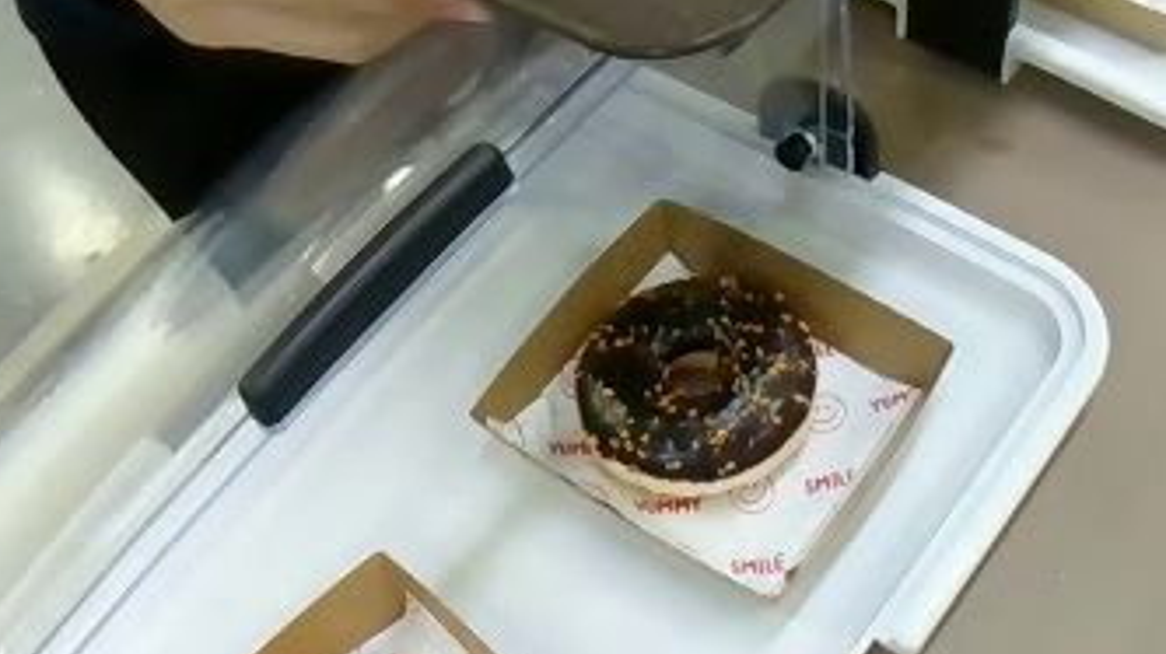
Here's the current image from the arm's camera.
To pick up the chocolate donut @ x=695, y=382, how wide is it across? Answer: 9.1 centimeters
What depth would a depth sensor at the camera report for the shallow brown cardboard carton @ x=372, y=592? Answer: 45.5 centimeters
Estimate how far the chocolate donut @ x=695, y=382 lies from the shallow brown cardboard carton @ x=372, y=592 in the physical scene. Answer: 14.5 centimeters
